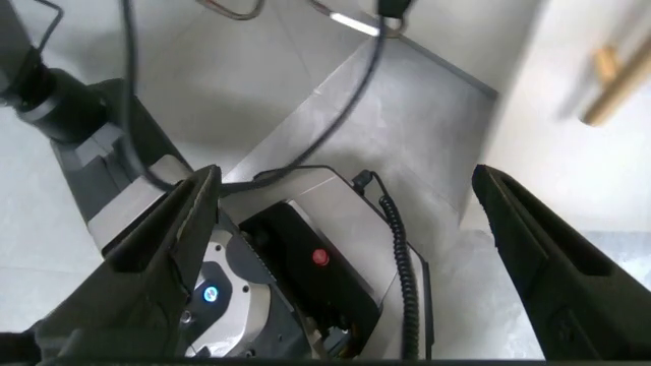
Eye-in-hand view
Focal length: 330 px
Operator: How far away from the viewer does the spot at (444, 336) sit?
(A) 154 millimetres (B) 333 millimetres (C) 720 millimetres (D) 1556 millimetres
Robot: C
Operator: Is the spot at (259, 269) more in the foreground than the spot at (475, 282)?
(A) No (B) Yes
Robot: B
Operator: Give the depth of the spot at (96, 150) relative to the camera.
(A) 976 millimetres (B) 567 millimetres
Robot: B
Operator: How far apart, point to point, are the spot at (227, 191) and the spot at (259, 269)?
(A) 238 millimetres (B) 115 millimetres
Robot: A
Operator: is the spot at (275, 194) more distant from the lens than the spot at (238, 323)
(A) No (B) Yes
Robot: B
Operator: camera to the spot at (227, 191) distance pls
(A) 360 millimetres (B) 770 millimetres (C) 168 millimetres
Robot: B
